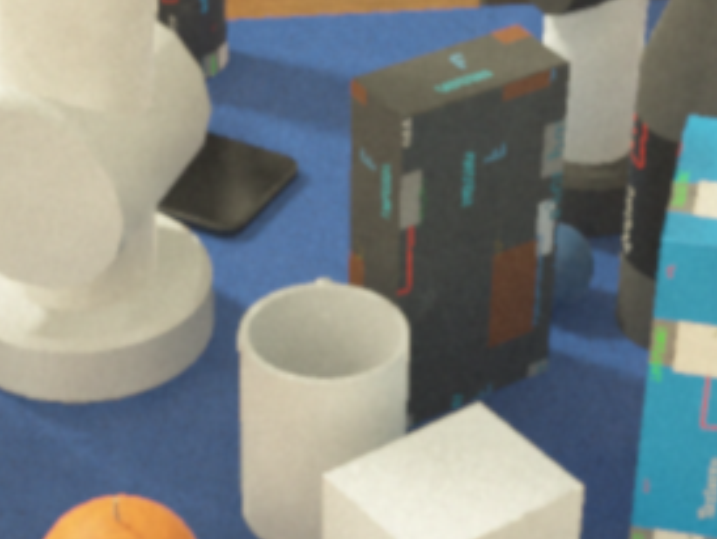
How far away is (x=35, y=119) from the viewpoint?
1.005 metres

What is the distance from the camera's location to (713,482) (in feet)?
3.138

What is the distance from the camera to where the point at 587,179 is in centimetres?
117.3

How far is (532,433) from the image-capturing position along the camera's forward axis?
106.8 centimetres

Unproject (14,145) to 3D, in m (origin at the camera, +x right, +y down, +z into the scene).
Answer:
(-0.141, -0.051, 1.016)

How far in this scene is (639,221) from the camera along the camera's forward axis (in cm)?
108.7

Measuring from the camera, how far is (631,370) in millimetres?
1107

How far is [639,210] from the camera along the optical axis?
108.5cm

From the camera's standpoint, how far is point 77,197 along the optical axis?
3.347 ft

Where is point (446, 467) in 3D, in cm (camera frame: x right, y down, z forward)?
(3.4, 7.6, 93.8)
